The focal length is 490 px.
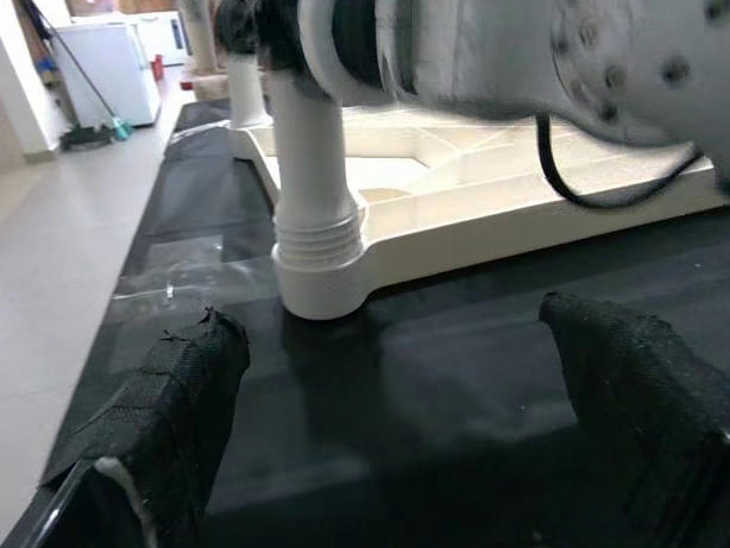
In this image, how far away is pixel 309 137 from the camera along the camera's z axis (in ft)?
0.766

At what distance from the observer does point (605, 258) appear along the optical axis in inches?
12.60

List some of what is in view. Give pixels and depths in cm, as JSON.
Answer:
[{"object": "black sheet", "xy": [433, 380], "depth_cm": 24.0}]

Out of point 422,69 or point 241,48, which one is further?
point 241,48

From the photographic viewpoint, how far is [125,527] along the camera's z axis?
6.1 cm

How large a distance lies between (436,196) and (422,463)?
0.613 ft

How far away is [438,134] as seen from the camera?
1.559 ft

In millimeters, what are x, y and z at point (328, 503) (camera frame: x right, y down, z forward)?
(-15, 92, 192)

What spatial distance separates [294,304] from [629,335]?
0.222 metres

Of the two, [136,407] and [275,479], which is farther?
[275,479]

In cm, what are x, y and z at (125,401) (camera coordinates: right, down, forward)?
(-3.4, 1.8, 6.8)

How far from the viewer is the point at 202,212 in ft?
1.427

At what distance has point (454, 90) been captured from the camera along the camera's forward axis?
137 millimetres

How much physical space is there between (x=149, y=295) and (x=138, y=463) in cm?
28.8

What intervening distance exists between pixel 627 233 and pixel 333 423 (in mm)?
257

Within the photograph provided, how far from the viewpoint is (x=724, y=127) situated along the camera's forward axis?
0.106 meters

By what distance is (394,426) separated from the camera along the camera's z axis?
22.0 centimetres

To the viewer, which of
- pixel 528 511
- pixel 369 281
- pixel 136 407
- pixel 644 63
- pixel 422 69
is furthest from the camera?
pixel 369 281
